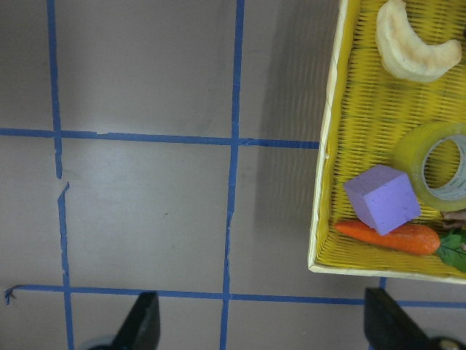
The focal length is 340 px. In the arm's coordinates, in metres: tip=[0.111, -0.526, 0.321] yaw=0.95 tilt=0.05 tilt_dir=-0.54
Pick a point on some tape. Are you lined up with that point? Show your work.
Tape: at (411, 153)
Spot straight below the gripper: (243, 180)
Offset right in the image ≈ 0.215 m
Offset up in the image ≈ 0.038 m
Image right, in the arm's axes = (cos(yaw), sin(yaw)) = (cos(0.95), sin(0.95)) = (0.582, 0.813)
Image up, in the arm's axes = (-sin(yaw), cos(yaw)) = (-0.813, 0.582)
Move = offset right × image right + offset up × image up = 0.215 × (0.582, 0.813) + 0.038 × (-0.813, 0.582) = (0.094, 0.197) m
Target = tip + move = (0.111, -0.526) + (0.094, 0.197) = (0.205, -0.329) m
Length of the move = √(0.094² + 0.197²) = 0.218 m
Lined up (within 0.02 m)? 0.218 ≥ 0.02, so no
